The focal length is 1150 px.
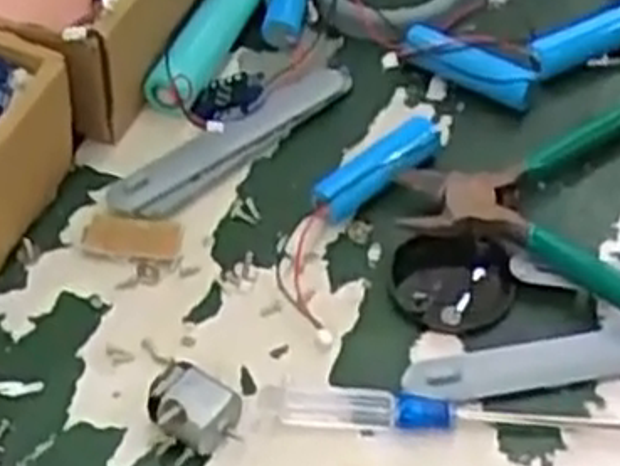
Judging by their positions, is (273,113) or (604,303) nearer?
(604,303)

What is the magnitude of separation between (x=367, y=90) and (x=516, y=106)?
5.3 centimetres

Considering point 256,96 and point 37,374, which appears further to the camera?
point 256,96

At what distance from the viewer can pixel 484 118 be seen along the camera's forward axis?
0.404 metres

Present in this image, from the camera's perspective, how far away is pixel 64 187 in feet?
1.257

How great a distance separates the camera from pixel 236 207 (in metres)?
0.376

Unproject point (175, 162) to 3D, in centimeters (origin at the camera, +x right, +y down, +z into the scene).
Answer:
(-4.5, -2.3, 37.9)

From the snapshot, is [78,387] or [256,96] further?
[256,96]

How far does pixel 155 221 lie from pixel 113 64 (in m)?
0.053

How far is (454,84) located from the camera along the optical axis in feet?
1.342

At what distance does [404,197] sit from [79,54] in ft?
0.374

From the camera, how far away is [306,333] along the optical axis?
0.342m

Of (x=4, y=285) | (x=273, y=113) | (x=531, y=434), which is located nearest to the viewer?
(x=531, y=434)

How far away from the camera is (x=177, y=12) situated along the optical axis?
0.404m

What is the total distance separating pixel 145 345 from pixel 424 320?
84 millimetres

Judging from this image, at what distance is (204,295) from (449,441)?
0.087 m

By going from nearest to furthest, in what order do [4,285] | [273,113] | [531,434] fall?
1. [531,434]
2. [4,285]
3. [273,113]

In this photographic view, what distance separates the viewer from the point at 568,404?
13.02 inches

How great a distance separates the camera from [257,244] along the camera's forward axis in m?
0.371

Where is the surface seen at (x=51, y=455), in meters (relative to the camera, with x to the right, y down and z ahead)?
(-0.073, 0.063, 0.321)

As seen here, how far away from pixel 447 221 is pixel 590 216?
0.170ft

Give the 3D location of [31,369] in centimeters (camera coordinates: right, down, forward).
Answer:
(-8.3, 4.1, 33.8)

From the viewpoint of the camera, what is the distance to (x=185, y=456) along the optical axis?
1.046 feet
